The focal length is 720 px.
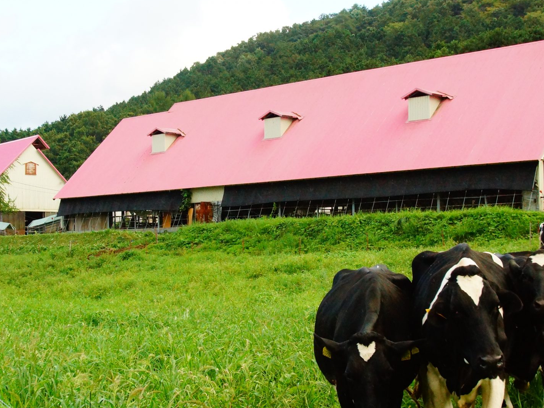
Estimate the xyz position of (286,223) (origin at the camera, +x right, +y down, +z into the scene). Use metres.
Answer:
(0.47, 0.62, 23.36)

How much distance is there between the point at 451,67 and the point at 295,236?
10.4 meters

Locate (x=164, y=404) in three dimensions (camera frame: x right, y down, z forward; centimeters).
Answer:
(-90, 166, 592)

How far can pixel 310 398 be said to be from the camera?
6379 millimetres

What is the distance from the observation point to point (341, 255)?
1877 centimetres

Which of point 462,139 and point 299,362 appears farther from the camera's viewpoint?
point 462,139

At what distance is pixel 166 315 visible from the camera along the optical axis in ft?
38.0

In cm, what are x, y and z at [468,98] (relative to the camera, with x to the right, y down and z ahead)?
(687, -367, 2557)

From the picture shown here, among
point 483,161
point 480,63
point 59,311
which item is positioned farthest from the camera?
point 480,63

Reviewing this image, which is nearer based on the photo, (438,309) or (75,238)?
(438,309)

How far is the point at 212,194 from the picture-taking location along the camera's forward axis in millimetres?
29236

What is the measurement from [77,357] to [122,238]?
1930 centimetres

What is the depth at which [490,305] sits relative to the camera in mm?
5389

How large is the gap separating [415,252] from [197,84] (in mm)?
44431

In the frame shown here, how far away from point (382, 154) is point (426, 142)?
153 centimetres

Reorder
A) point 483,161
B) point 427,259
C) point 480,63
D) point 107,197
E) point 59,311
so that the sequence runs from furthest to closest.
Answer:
point 107,197, point 480,63, point 483,161, point 59,311, point 427,259

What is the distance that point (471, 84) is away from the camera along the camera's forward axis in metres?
26.3

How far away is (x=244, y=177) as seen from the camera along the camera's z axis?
28079mm

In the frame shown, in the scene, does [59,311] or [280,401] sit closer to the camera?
[280,401]

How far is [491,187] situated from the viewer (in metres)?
22.4

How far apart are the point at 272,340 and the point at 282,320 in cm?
154

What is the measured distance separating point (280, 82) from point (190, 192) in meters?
20.1

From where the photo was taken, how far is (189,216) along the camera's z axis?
29746 millimetres
